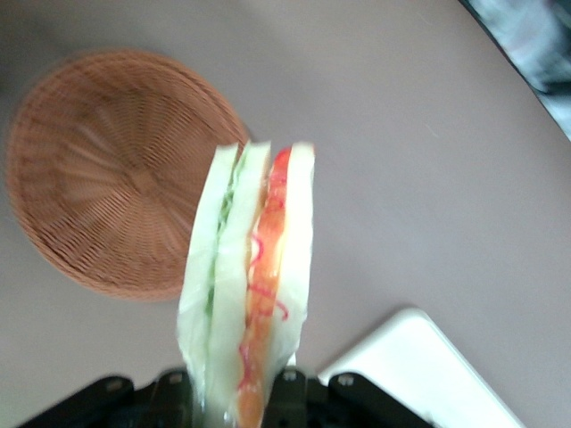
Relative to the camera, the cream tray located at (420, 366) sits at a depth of 20.4 in.
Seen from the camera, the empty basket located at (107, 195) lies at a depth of 17.4 in.
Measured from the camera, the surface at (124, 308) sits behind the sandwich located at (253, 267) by 14.5 in.
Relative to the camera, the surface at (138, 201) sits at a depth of 17.5 in.
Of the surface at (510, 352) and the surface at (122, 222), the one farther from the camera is the surface at (510, 352).
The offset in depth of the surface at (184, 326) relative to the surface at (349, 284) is -14.9 in.
